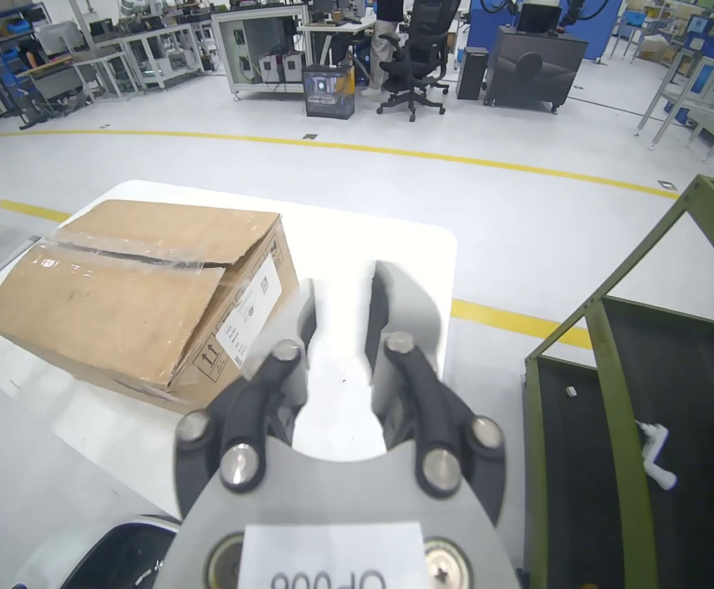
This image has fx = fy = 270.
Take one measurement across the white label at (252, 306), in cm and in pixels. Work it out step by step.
Actual size ≈ 12.3 cm
Opposite edges: (228, 352), (274, 265)
Apparent size = √((274 − 228)² + (352 − 265)²) = 98 px
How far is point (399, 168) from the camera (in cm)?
204.2
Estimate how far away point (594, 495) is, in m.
0.604
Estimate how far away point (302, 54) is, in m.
2.848
